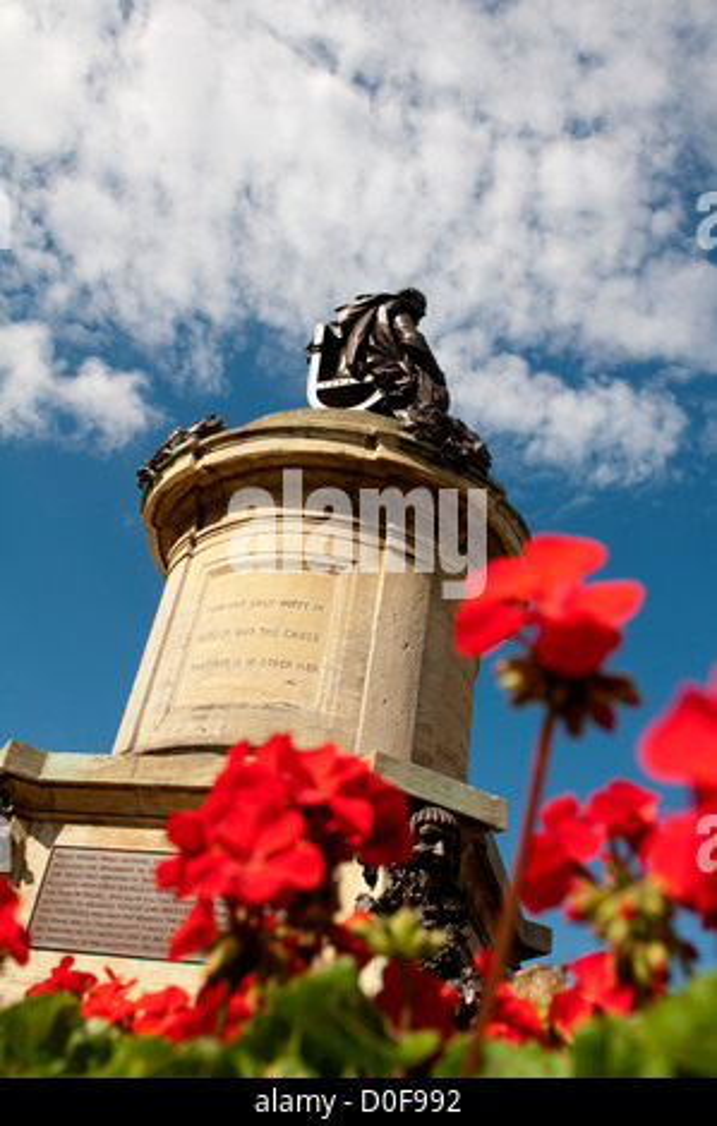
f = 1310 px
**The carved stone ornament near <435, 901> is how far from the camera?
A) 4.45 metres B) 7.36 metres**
A

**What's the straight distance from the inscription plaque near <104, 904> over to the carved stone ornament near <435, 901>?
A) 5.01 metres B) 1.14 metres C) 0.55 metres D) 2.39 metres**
B

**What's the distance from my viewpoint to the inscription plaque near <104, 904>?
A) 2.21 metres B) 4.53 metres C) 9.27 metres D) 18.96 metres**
B

